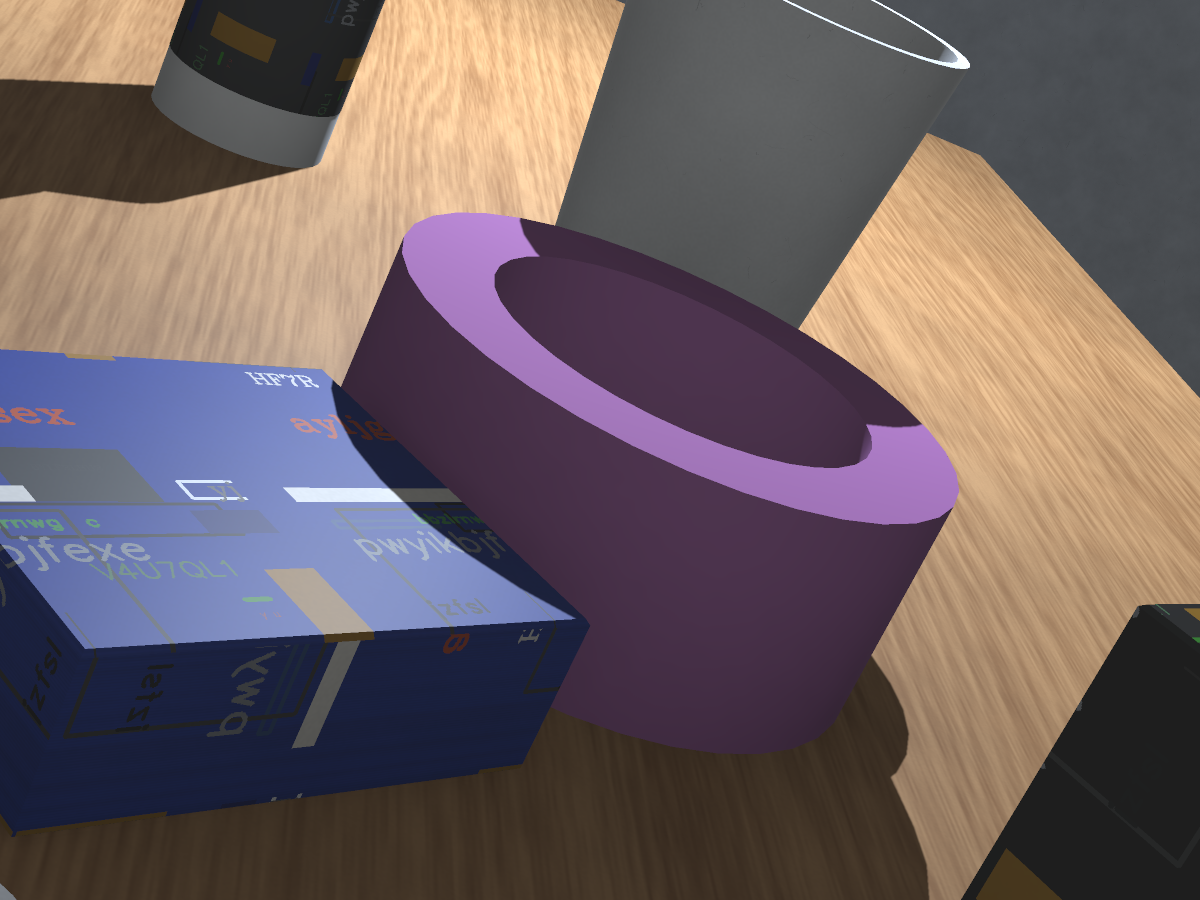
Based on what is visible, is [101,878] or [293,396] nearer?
[101,878]

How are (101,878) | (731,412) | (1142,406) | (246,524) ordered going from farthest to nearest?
(1142,406), (731,412), (246,524), (101,878)

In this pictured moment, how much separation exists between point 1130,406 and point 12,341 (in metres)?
0.43

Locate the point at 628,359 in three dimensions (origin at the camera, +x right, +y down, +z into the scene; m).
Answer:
(0.006, -0.018, 0.417)

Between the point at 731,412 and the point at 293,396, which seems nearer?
the point at 293,396

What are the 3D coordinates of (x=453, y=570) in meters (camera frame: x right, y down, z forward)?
(-0.022, 0.018, 0.304)

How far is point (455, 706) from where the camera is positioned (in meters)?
0.30

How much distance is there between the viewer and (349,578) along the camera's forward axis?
0.945ft

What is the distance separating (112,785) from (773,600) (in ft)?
0.40

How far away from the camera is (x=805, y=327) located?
2.022 ft

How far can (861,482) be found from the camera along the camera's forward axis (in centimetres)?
35.6

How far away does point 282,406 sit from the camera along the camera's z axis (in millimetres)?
331

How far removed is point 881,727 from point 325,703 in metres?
0.14

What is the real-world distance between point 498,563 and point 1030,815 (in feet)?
0.29

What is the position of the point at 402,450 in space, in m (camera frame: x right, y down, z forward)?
(-0.032, 0.000, 0.335)

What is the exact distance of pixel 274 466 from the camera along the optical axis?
31.0 centimetres

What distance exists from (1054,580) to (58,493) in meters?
0.30

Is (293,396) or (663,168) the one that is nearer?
(293,396)

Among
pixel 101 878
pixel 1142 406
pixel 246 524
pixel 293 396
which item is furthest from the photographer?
pixel 1142 406

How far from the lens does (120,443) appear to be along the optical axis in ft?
0.97

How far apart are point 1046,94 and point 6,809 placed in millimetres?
2796

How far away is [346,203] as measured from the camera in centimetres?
53.5

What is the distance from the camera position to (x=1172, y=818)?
0.26 metres
